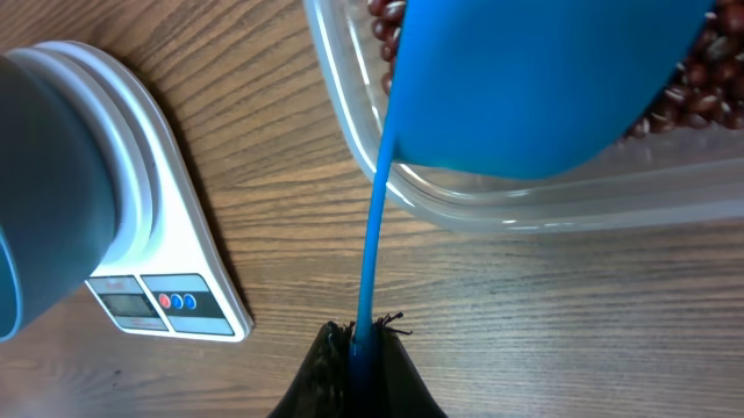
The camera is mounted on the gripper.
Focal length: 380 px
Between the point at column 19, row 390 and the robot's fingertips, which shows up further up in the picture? the robot's fingertips
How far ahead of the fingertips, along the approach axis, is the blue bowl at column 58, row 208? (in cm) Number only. 9
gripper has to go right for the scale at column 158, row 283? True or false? false
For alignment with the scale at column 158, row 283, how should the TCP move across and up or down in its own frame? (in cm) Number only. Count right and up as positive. (-15, -9)
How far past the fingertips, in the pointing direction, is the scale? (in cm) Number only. 15
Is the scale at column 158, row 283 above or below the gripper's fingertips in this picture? above
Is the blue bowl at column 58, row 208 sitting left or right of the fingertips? left
